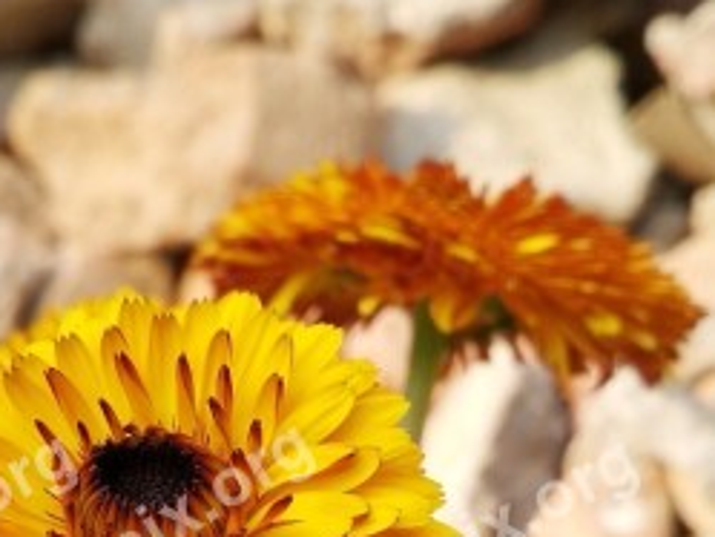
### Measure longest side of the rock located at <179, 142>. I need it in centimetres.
7.5 centimeters.

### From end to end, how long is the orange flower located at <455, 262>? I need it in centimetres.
5.7 centimeters.

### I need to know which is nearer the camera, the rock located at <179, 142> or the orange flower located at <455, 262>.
The orange flower.

